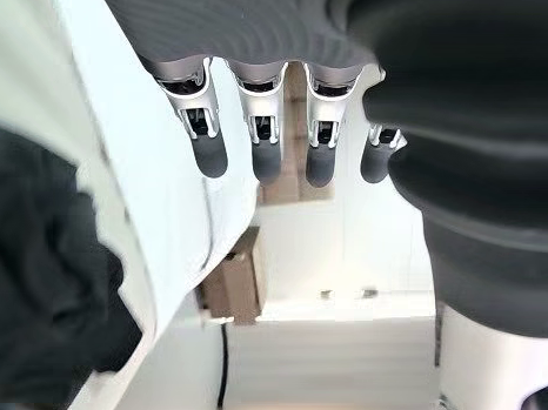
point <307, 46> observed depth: 7.9 centimetres
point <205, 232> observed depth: 96.3 centimetres
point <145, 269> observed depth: 63.1 centimetres
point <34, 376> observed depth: 30.3 centimetres
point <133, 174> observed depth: 60.7 centimetres
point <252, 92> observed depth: 13.2 centimetres
